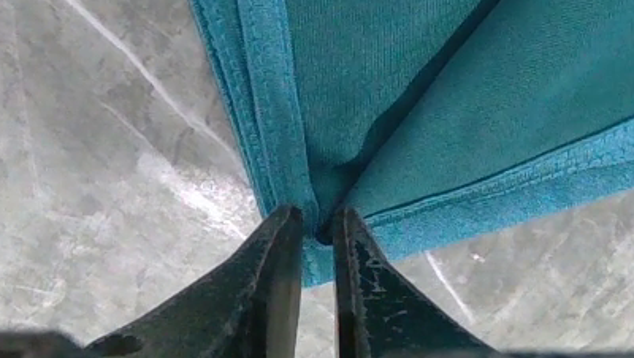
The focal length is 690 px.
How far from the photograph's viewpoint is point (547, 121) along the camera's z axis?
15.4cm

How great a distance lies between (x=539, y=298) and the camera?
0.655ft

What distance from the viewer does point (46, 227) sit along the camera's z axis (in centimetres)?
15.0

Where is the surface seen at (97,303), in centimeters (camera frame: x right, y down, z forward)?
(-5.1, 2.9, 16.5)

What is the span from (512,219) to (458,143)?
0.099 feet

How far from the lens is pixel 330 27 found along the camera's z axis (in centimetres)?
13.5

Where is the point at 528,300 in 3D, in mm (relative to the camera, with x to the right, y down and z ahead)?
(62, 35, 199)

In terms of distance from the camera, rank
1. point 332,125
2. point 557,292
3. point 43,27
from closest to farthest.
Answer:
point 43,27 < point 332,125 < point 557,292

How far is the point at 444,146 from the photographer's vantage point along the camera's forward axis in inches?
5.99

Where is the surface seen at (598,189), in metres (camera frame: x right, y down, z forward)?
(0.071, 0.002, 0.170)

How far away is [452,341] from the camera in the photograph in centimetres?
7.9

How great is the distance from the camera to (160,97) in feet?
0.45

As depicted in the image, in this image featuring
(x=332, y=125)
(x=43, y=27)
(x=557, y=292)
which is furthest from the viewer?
(x=557, y=292)

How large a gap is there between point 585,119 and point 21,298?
0.14 meters

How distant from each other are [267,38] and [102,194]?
50 millimetres

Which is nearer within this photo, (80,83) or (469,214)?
(80,83)

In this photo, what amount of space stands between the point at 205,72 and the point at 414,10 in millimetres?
44

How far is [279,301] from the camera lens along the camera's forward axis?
10.8 cm

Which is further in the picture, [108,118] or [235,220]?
[235,220]

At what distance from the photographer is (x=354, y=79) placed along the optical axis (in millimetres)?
143

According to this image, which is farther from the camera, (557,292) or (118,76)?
(557,292)

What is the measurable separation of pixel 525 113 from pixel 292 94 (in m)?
0.05

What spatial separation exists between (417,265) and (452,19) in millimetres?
69
